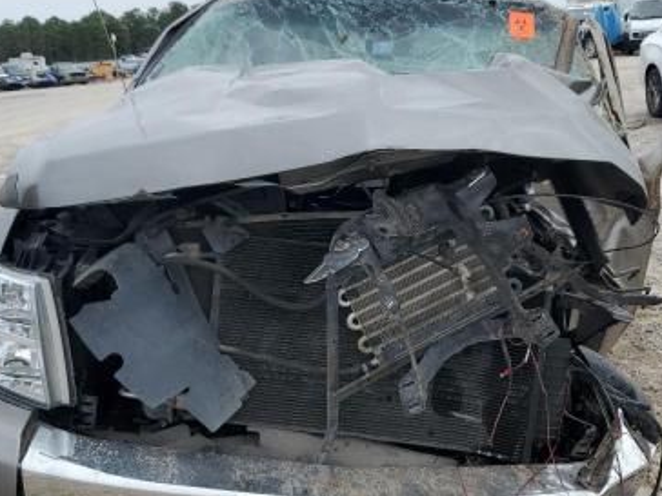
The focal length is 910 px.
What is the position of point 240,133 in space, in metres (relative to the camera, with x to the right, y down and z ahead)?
(-0.21, -0.27, 2.16)

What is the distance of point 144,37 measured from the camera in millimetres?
5552

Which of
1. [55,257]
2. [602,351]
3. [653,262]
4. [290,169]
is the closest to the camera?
[290,169]

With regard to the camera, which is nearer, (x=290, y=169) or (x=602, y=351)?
(x=290, y=169)

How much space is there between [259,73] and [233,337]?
42.3 inches

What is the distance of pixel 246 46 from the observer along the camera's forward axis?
3.82m

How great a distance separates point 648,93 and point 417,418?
38.1ft

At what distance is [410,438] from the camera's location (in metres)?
2.35

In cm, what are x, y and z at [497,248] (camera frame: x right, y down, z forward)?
(42, 0, 231)

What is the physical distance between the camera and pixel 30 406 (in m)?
2.18

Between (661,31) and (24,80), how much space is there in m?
43.7

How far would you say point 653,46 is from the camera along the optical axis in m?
12.4

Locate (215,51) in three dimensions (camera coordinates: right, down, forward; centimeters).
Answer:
(-49, -83, 388)

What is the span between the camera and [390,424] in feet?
7.68

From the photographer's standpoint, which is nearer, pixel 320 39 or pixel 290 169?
pixel 290 169

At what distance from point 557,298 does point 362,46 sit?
162 cm

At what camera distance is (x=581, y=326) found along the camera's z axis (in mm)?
2700

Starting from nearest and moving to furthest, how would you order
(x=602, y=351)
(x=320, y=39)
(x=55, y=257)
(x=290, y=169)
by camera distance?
(x=290, y=169)
(x=55, y=257)
(x=602, y=351)
(x=320, y=39)

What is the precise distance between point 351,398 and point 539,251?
0.63 metres

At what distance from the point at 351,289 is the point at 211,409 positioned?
0.47 meters

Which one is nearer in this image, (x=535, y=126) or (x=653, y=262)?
(x=535, y=126)

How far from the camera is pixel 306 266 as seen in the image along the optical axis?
2.38 meters

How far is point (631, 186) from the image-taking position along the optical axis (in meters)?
2.34
